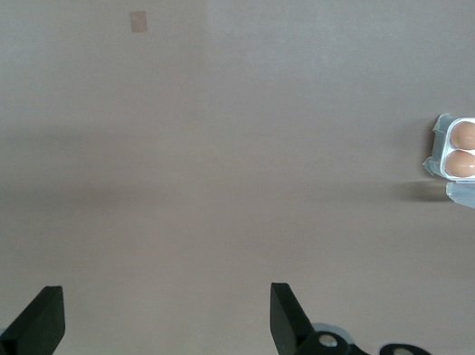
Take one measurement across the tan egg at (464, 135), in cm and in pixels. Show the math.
Real span ≈ 4.2 cm
Edge pixels: (464, 121), (464, 148)
Span in pixels = 148 − 121 = 27 px
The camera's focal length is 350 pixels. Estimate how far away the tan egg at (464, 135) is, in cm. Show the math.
Distance = focal length × real span / span in pixels = 350 × 4.2 / 27 = 54.4 cm
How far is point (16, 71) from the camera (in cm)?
53.1
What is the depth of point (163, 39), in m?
0.526
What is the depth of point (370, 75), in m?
0.545
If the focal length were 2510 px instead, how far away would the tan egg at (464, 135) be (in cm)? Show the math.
Distance = focal length × real span / span in pixels = 2510 × 4.2 / 27 = 390.4 cm
